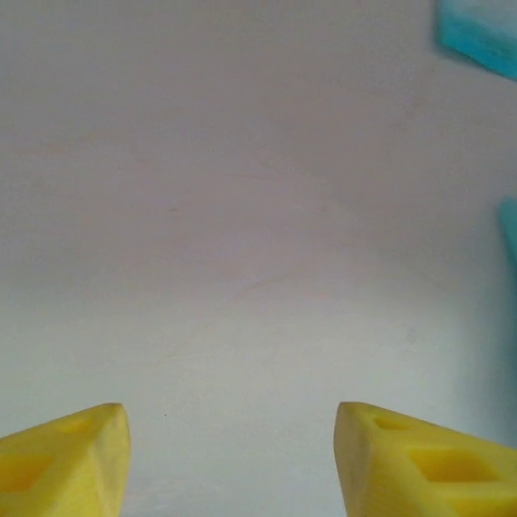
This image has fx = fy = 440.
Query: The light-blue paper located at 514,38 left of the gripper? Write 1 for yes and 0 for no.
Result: 0
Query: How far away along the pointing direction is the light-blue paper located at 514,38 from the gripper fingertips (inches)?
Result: 8.3
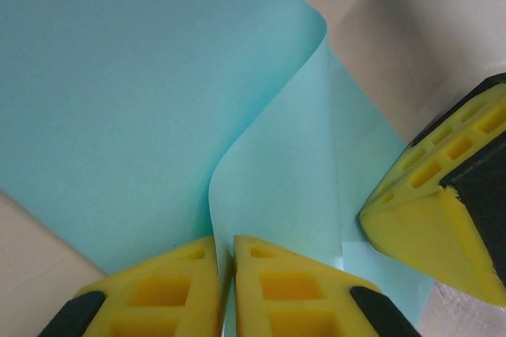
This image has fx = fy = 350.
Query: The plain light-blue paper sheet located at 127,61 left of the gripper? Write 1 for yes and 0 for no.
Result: 1
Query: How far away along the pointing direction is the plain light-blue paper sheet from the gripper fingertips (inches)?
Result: 0.8
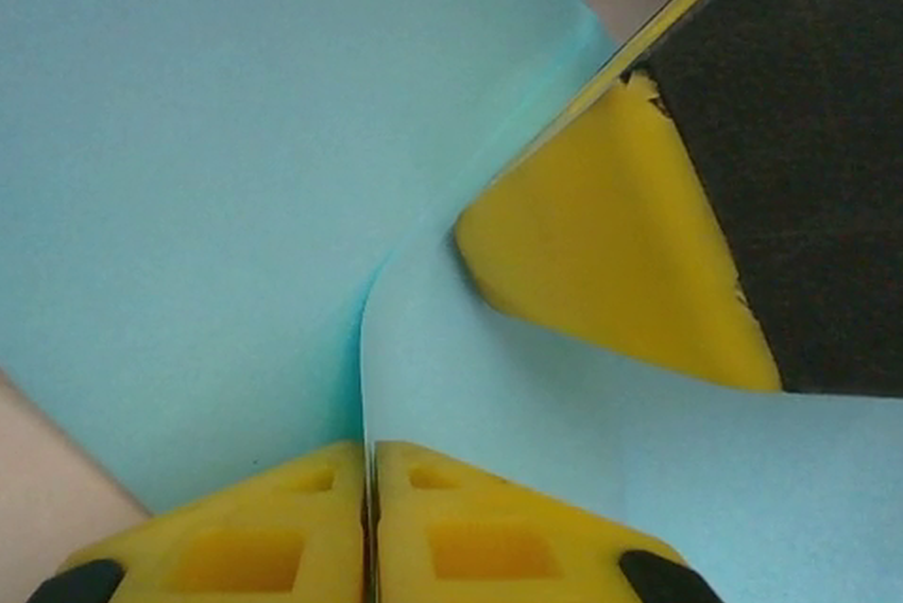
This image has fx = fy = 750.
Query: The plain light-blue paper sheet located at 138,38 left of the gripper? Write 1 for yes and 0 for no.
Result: 1
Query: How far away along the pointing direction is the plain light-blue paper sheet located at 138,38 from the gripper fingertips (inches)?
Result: 0.7
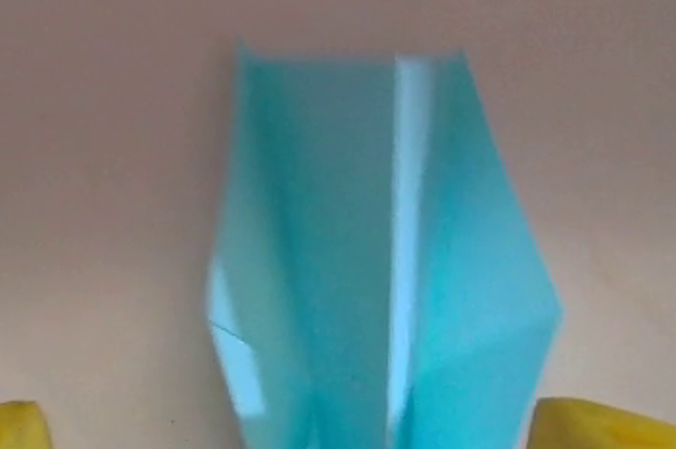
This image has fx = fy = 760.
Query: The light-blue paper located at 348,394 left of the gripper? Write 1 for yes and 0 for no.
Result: 0
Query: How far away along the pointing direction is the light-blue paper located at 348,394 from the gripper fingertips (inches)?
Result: 3.7
